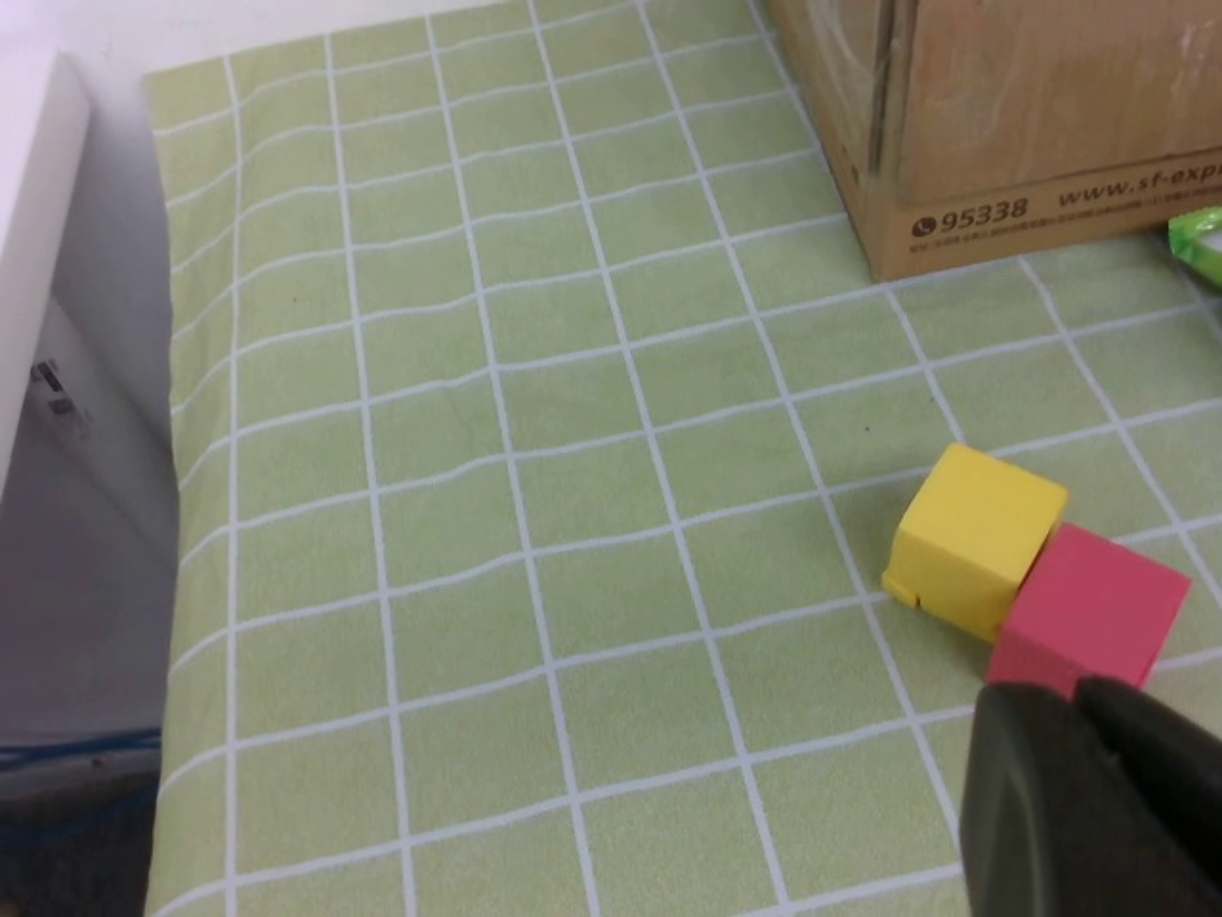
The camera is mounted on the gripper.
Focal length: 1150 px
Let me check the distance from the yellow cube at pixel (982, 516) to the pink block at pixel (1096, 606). 3.8 cm
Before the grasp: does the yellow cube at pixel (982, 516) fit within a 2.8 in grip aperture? Yes
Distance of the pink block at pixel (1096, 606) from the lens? 30.1 cm
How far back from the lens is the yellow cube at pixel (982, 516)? 32.0 cm
